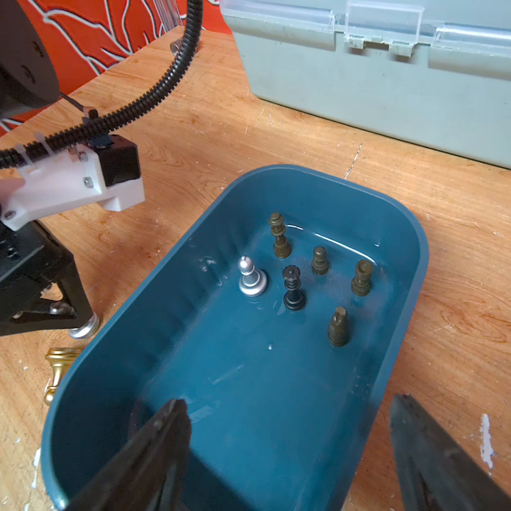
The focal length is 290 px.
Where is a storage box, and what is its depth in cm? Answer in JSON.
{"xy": [242, 388], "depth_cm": 21.5}
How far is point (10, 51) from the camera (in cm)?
12.0
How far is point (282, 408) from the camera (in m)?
0.205
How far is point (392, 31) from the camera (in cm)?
25.8
